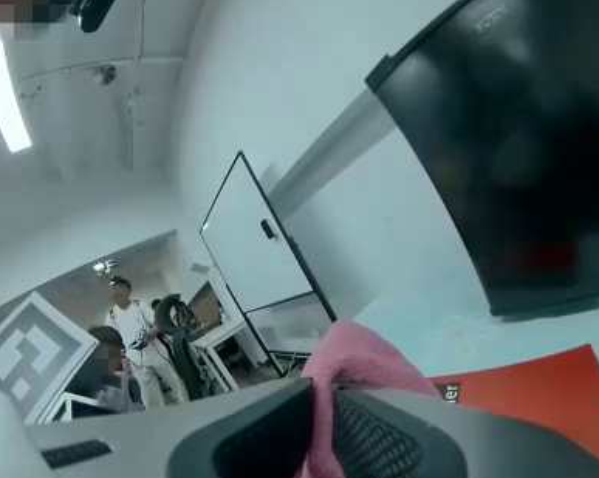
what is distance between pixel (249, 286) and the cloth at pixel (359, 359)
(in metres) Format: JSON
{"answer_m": 1.70}

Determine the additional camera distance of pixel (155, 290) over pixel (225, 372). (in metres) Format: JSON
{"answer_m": 1.84}

